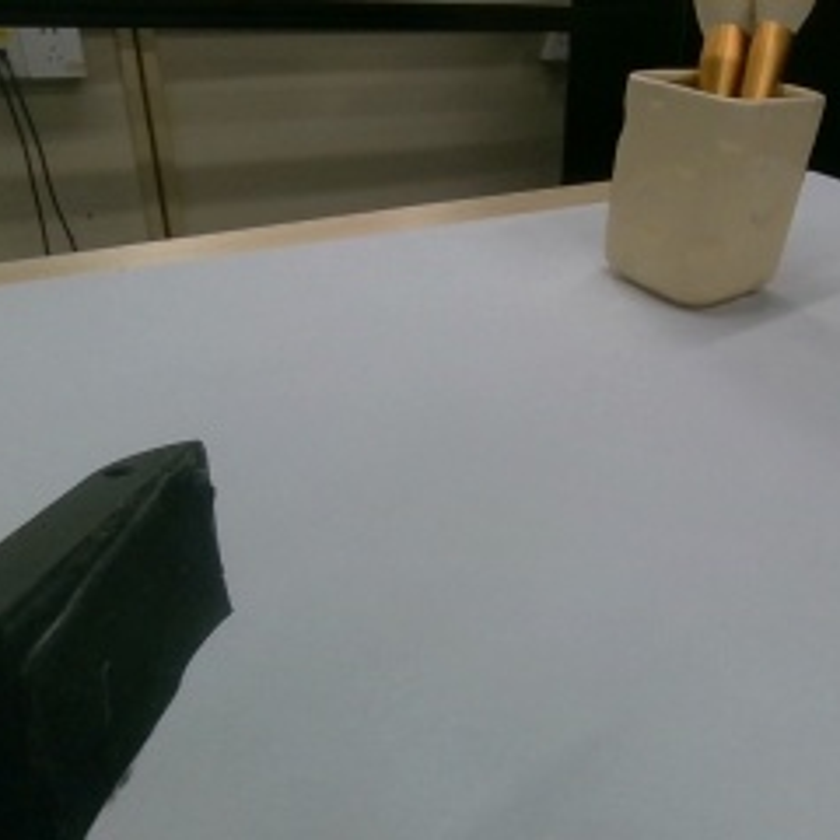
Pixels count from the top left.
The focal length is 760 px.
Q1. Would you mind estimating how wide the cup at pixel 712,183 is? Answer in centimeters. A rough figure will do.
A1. Roughly 10 cm.

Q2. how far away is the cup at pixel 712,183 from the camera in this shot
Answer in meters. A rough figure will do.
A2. Roughly 0.37 m.

